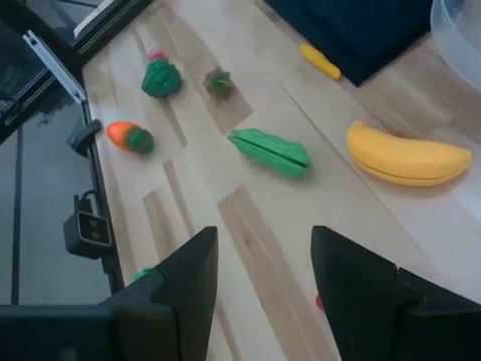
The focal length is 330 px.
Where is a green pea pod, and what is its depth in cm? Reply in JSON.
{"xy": [279, 153], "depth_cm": 30.8}
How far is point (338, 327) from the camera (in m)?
0.085
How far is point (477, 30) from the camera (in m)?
0.287
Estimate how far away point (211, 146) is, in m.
0.392
